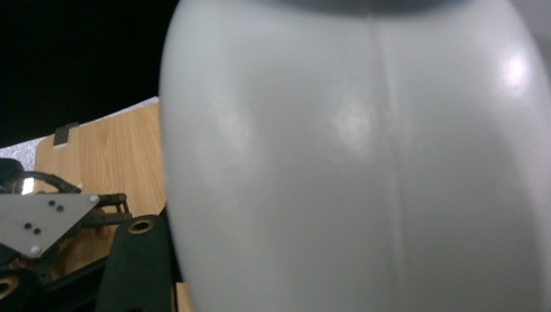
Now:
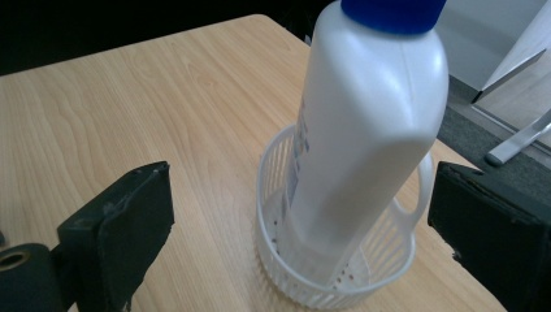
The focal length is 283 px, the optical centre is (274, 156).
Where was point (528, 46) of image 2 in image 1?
out of view
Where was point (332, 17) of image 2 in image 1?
moved
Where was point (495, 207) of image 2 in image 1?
on the gripper
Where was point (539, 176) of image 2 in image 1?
out of view
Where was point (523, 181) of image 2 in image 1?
out of view
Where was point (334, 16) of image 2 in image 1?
moved
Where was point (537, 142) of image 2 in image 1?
out of view
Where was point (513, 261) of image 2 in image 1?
on the gripper
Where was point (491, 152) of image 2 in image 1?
out of view
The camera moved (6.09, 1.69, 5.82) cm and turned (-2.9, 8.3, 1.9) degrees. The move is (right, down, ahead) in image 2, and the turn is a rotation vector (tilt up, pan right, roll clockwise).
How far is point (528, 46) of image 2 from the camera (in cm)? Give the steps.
Same point in image 1: out of view, so can't triangulate
Depth by eye ≈ 130.4 cm
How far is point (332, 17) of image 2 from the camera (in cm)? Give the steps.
Same point in image 1: it moved, so can't triangulate
Depth by eye ≈ 11.1 cm
